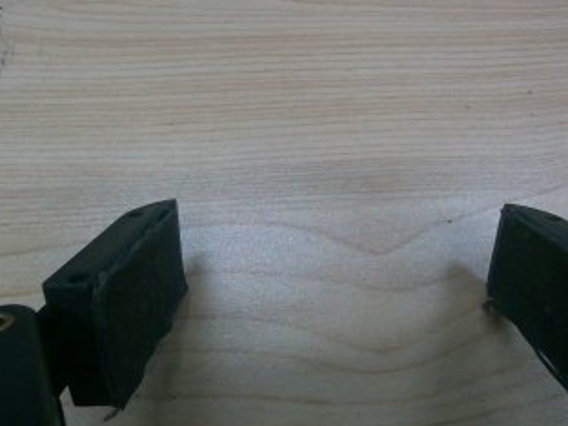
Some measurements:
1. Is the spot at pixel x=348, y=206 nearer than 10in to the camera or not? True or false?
true
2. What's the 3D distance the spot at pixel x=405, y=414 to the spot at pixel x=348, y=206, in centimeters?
around 5.7cm
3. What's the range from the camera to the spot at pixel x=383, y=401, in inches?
around 3.7in
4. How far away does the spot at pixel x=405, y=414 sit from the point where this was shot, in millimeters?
around 94mm
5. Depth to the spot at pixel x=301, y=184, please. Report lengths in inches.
around 4.8in
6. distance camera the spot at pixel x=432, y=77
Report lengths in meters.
around 0.134m
